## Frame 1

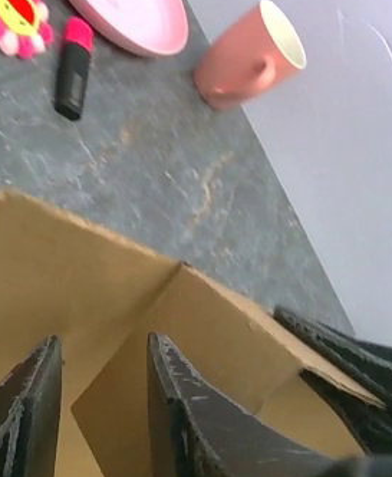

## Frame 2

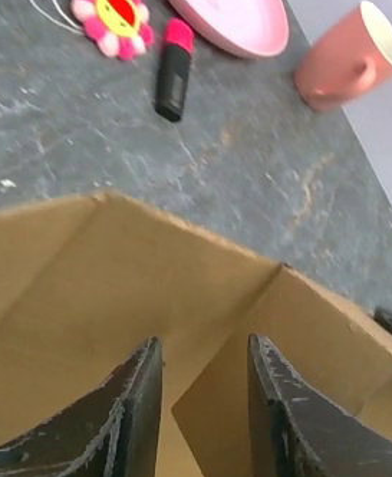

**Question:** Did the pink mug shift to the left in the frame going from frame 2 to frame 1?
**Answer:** yes

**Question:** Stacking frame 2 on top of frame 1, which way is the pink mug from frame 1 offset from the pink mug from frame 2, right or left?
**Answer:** left

